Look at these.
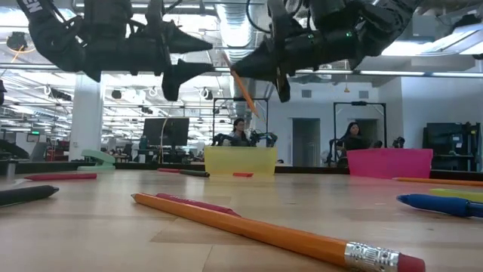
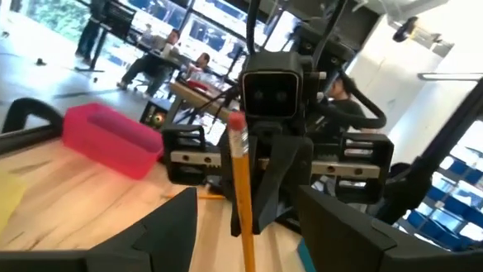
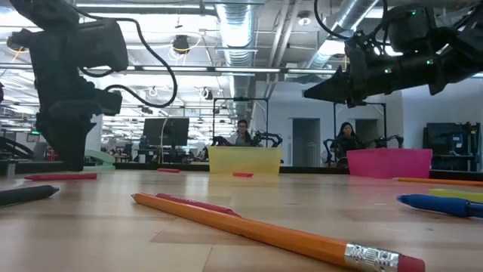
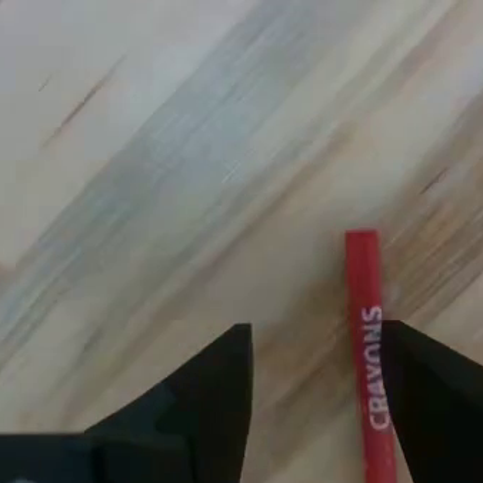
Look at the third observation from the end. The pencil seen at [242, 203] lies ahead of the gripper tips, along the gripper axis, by 0.020 m.
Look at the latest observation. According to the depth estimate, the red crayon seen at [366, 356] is 0.113 m from the camera.
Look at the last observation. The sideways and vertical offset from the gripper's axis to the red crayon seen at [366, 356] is 0.013 m to the right and 0.005 m down.
